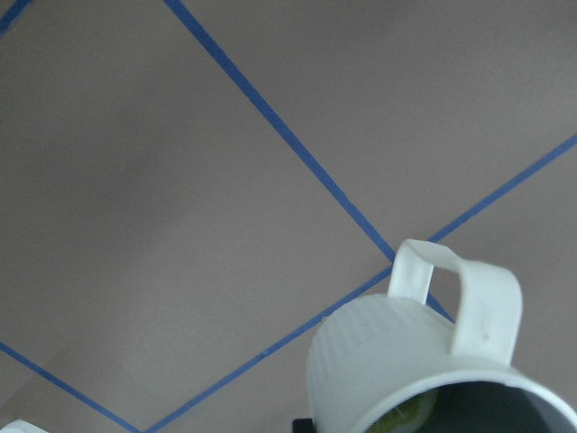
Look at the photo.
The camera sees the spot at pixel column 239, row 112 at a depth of 37 cm.
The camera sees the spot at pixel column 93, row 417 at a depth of 52 cm.
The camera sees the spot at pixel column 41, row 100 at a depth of 36 cm.
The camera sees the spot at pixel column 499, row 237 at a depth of 44 cm.
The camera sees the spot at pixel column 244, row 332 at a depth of 47 cm.
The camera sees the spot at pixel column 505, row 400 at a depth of 16 cm.
